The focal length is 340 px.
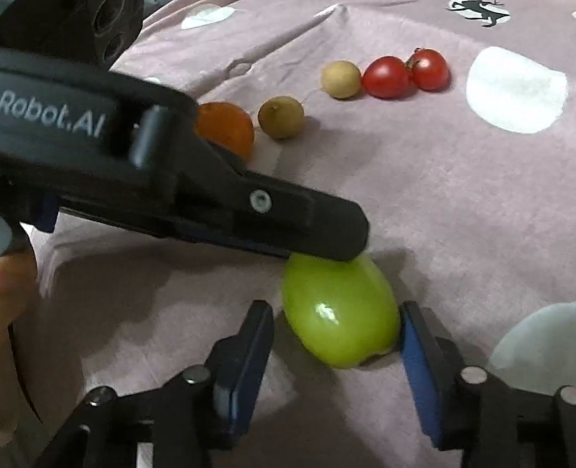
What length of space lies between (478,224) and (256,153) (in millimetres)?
127

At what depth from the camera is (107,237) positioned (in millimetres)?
179

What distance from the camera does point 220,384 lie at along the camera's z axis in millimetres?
78

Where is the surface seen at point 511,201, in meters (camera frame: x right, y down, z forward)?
(0.106, -0.015, 0.136)

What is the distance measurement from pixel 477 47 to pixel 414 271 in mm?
164

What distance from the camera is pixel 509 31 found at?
0.227 m

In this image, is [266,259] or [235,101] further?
[235,101]

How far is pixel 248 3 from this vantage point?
1.204 feet

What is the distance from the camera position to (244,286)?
14.6 centimetres

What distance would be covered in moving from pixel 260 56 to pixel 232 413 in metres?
0.227

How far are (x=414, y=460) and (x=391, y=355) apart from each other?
4.0cm

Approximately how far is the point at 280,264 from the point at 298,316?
0.043m

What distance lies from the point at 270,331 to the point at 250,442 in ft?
0.142

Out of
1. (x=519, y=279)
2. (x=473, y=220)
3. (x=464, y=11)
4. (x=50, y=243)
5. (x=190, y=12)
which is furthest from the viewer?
(x=190, y=12)

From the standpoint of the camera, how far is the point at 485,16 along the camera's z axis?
0.250 m

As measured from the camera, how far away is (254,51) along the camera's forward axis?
0.222m

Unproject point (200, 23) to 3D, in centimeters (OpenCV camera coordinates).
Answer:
(-12.0, -26.3, 36.2)

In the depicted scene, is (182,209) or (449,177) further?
(449,177)

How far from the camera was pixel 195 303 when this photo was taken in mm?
146

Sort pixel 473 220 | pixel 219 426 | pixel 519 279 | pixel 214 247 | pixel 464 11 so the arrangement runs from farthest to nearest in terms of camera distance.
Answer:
1. pixel 464 11
2. pixel 214 247
3. pixel 473 220
4. pixel 519 279
5. pixel 219 426

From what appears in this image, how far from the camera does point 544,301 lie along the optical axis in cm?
9.9

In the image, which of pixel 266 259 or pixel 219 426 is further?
pixel 266 259

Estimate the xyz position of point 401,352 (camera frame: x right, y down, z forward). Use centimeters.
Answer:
(3.8, 4.2, 10.9)
